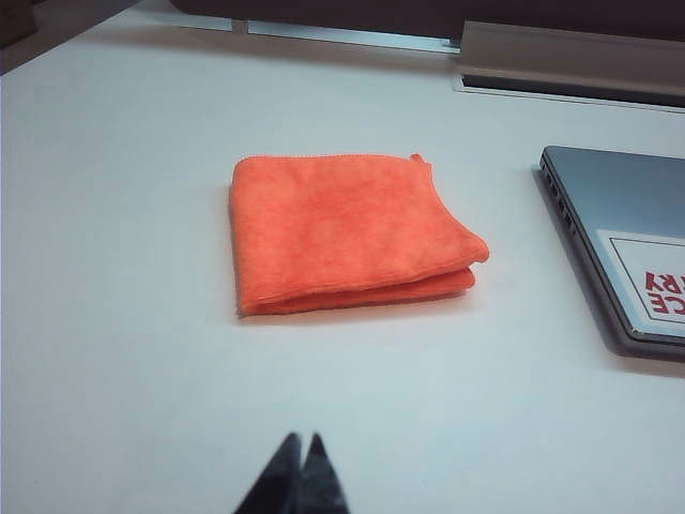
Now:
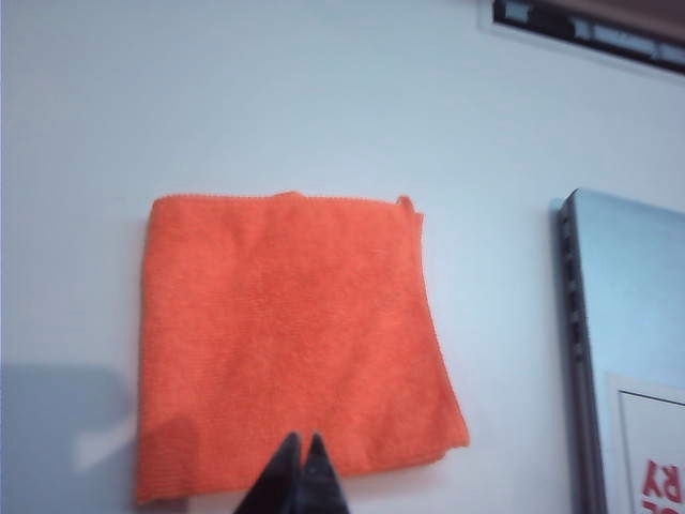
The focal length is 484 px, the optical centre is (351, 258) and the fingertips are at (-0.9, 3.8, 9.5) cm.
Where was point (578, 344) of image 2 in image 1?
[571, 225]
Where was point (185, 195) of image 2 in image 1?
[257, 157]
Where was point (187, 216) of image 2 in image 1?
[260, 168]
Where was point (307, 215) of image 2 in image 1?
[345, 163]
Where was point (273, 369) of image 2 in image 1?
[333, 235]
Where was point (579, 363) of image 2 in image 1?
[575, 234]
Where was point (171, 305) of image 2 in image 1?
[254, 209]
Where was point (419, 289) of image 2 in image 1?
[433, 195]
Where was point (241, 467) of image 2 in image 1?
[319, 280]
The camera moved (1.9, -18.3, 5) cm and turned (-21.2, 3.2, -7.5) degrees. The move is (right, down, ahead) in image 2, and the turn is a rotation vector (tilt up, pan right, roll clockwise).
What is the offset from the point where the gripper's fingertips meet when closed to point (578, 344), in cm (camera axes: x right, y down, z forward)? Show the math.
Same point in image 1: (571, 225)
Lens distortion: small
With the camera's turn undone = (571, 225) rotated by (21.2, -3.2, 7.5) degrees = (571, 66)
Shift in y = 66 - 344 = -278 px
Pixels from centre = 66 - 258 = -192 px
Depth = (focal length * move down - pixels from centre * move ahead) / shift = (484 * (-18.3) - (-192) * 5) / (-278) = (-8857.2 - (-960)) / (-278) = -7897.2 / (-278) = 28.4 cm
Right of the camera = (x - centre x) * depth / focal length = (578 - 351) * 28.4 / 484 = 13.3 cm
Down from the camera = (y - centre y) * depth / focal length = (344 - 258) * 28.4 / 484 = 5.0 cm
Offset = (right, down, depth) - fingertips = (13.3, 5.0, 28.4) - (-0.9, 3.8, 9.5) = (14.2, 1.2, 18.9) cm
Between the fingers? no
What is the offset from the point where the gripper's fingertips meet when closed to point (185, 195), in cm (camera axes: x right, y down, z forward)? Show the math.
Same point in image 1: (257, 157)
Lens distortion: small
With the camera's turn undone = (257, 157) rotated by (21.2, -3.2, 7.5) degrees = (239, -75)
Shift in y = -75 - 195 = -270 px
Pixels from centre = -75 - 258 = -333 px
Depth = (focal length * move down - pixels from centre * move ahead) / shift = (484 * (-18.3) - (-333) * 5) / (-270) = (-8857.2 - (-1665)) / (-270) = -7192.2 / (-270) = 26.6 cm
Right of the camera = (x - centre x) * depth / focal length = (185 - 351) * 26.6 / 484 = -9.1 cm
Down from the camera = (y - centre y) * depth / focal length = (195 - 258) * 26.6 / 484 = -3.5 cm
Offset = (right, down, depth) - fingertips = (-9.1, -3.5, 26.6) - (-0.9, 3.8, 9.5) = (-8.2, -7.3, 17.1) cm
Between the fingers? no
